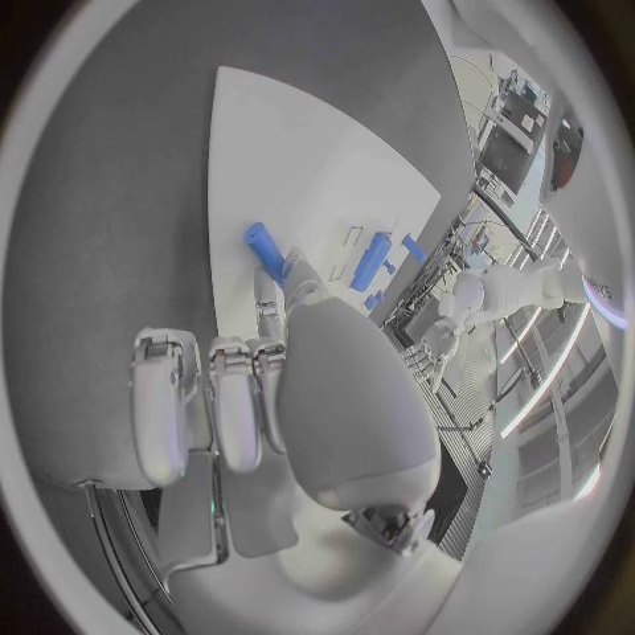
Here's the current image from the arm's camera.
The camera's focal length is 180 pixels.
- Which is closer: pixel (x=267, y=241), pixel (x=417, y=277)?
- Pixel (x=267, y=241)
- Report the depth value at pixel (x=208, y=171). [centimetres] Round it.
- ~7 cm
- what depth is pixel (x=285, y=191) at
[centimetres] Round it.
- ~10 cm
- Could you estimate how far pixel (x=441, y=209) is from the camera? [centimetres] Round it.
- ~33 cm
